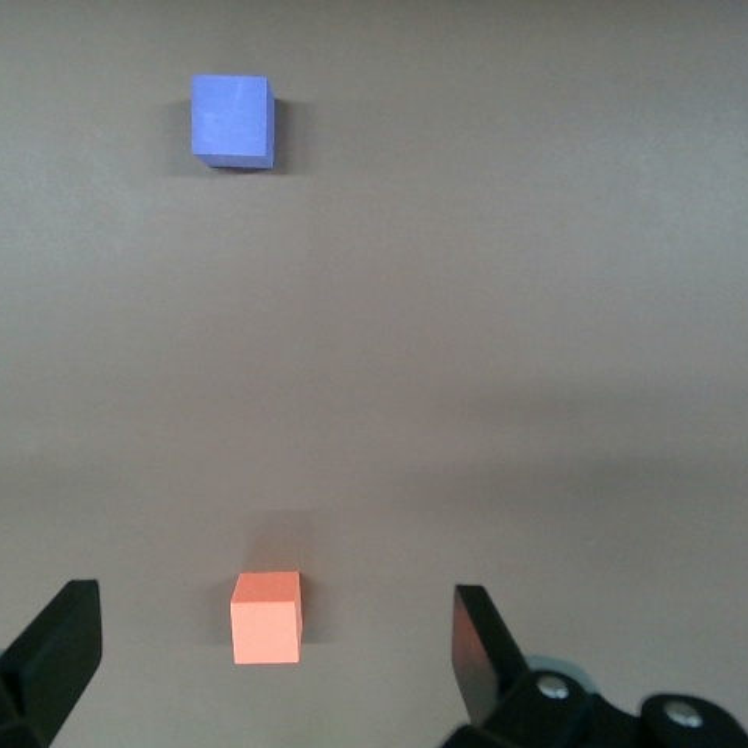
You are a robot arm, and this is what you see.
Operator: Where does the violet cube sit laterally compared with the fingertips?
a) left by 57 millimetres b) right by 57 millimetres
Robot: a
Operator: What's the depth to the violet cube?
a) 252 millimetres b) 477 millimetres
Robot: b
